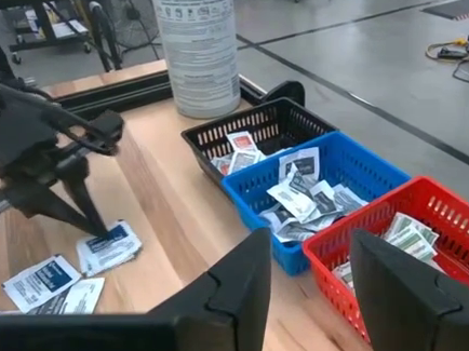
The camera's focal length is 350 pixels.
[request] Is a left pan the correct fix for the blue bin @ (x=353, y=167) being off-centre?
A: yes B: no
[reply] B
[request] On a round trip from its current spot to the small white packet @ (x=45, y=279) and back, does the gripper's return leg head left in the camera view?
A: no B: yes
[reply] A
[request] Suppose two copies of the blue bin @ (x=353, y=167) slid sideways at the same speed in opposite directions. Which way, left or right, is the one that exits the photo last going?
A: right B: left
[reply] B
